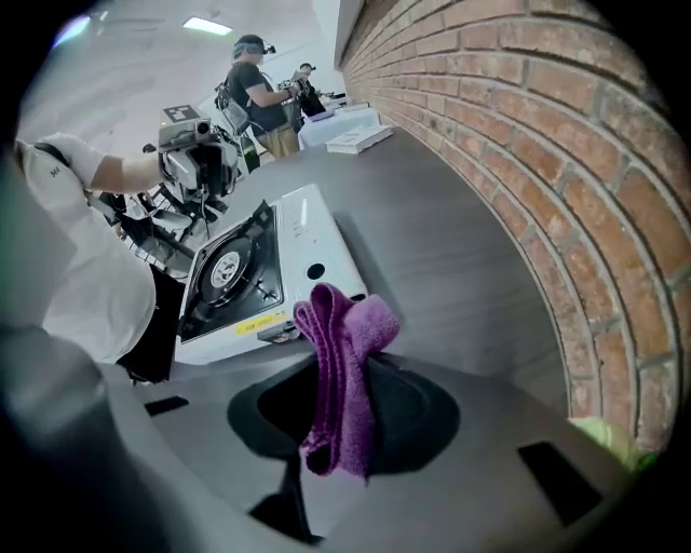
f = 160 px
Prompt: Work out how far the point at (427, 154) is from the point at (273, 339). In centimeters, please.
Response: around 63.2 centimeters

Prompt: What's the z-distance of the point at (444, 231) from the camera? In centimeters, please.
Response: around 27.2 centimeters

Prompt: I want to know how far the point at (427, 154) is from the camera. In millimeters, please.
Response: around 423 millimeters

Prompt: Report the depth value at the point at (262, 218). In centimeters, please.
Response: around 27.9 centimeters

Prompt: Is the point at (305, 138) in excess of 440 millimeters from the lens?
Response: yep

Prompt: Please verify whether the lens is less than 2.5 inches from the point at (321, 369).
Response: nope

